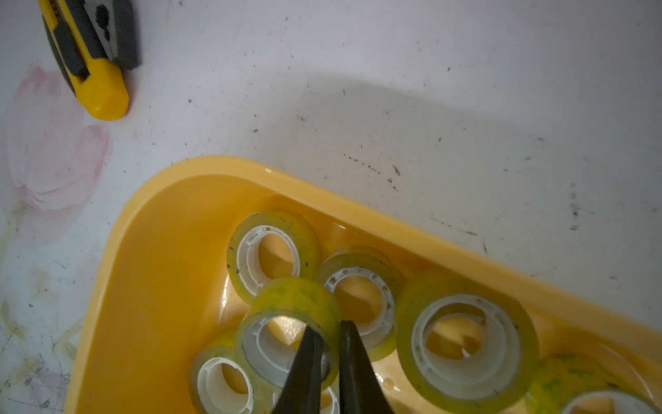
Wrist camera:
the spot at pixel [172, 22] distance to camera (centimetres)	15.4
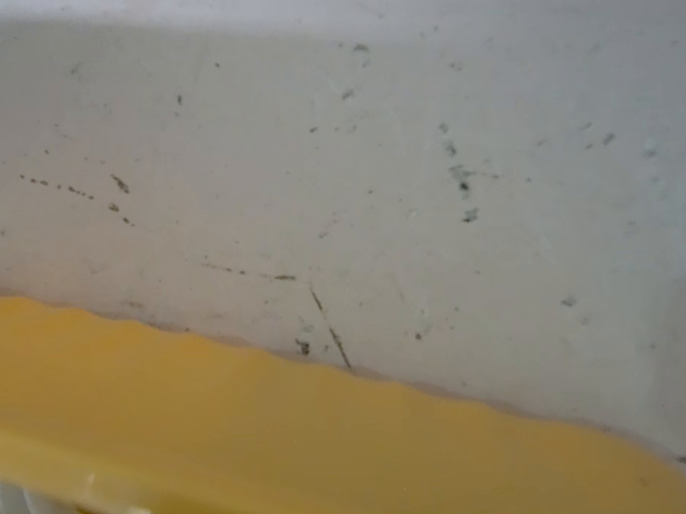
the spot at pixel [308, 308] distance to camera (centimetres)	11.5
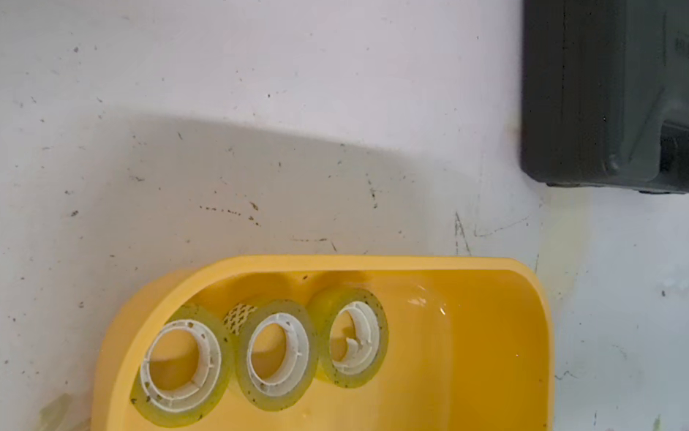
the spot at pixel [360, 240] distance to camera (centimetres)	28.8
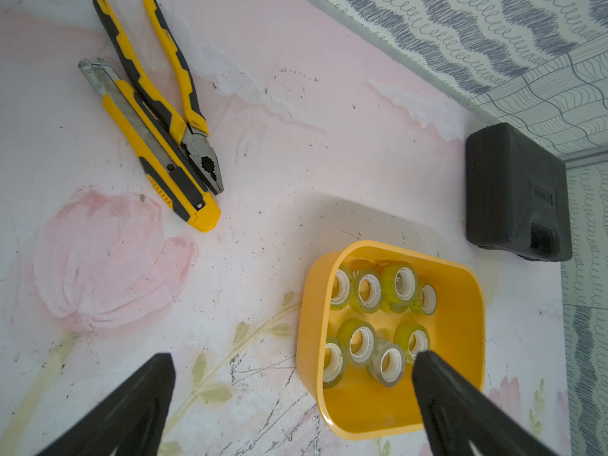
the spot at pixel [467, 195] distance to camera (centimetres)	45.2
